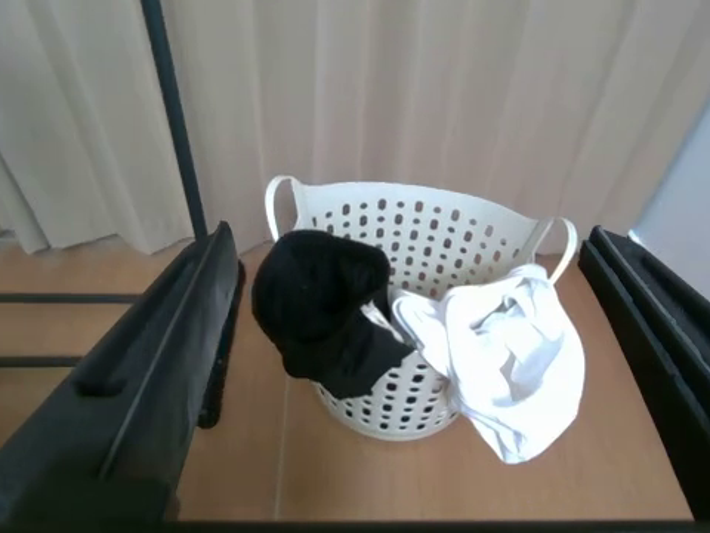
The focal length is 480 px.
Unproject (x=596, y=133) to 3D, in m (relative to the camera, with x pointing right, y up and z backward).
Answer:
(0.518, 0.283, -0.999)

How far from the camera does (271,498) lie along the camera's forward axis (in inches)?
31.28

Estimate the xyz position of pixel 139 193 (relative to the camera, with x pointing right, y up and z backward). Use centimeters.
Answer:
(-46.2, 15.8, -105.7)

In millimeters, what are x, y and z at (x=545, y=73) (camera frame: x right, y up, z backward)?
(366, 370, -901)

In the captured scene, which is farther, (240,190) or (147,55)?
(240,190)

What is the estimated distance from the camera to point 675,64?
0.892 metres

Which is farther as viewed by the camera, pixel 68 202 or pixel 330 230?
pixel 68 202

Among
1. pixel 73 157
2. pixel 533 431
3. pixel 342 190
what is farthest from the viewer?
pixel 73 157

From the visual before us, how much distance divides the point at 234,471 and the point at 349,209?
1.640 feet

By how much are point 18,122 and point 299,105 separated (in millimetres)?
532

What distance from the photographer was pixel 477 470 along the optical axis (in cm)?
84.4

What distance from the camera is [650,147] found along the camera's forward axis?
102.1 cm

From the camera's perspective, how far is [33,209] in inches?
41.38

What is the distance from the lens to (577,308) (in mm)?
1142

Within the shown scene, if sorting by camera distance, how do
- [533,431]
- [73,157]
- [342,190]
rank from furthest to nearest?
[73,157] > [342,190] > [533,431]

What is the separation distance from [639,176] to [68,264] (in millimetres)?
1349

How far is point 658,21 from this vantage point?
32.80 inches

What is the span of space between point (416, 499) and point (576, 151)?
78.4 cm

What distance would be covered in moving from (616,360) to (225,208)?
92.7 cm

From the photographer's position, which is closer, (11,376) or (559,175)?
(11,376)

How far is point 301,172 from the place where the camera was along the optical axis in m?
1.045

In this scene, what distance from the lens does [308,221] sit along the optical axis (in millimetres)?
843

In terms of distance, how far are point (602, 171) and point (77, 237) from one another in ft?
4.008
